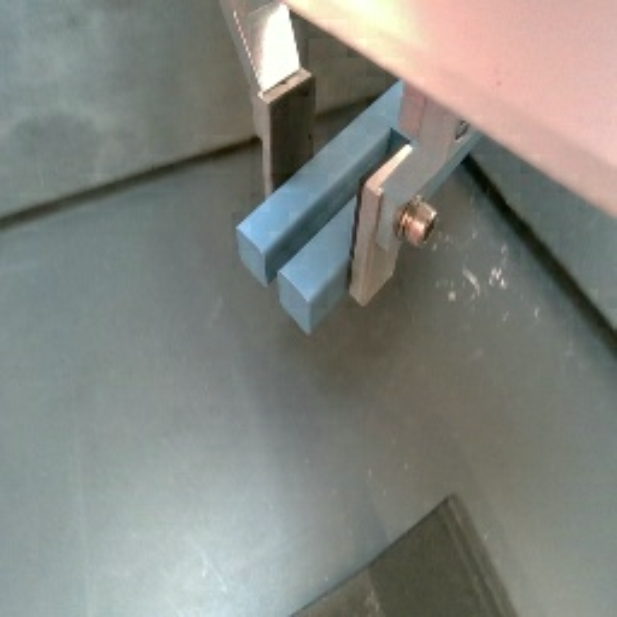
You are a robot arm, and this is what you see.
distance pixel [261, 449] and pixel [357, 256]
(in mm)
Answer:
80mm.
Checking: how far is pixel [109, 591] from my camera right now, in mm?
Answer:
143mm.
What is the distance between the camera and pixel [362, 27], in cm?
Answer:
7.7cm.
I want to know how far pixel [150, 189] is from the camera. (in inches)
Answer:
9.6in.
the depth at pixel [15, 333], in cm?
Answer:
19.5cm.
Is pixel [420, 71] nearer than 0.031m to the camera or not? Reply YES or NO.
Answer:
NO.
